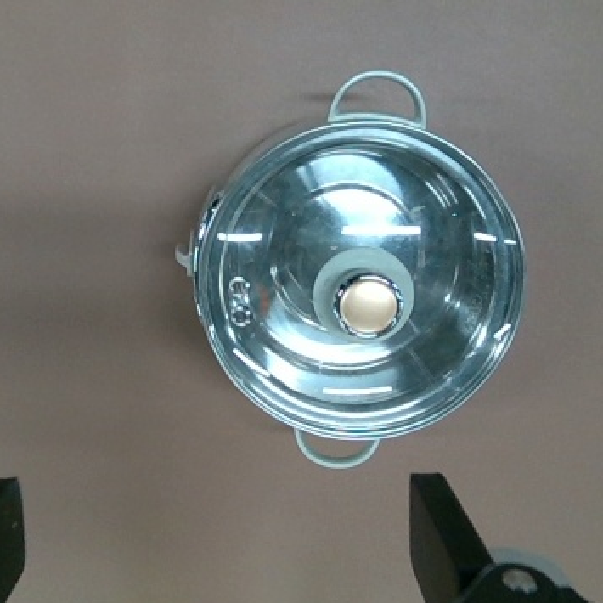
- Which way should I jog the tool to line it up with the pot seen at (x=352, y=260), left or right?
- right
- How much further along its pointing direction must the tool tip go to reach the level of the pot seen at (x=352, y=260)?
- around 29.2 centimeters
